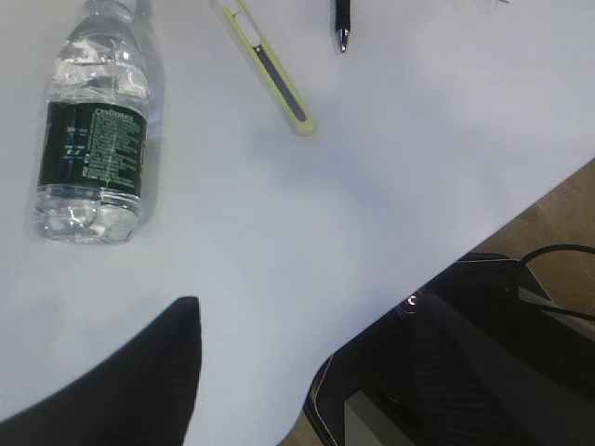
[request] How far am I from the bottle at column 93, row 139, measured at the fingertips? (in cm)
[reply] About 21.0cm.
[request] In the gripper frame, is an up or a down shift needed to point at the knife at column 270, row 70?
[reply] You'd move up.
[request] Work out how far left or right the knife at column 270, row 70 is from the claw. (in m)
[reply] Maybe 0.025m to the left.
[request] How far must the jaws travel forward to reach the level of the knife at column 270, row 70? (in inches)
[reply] Approx. 10.0in.
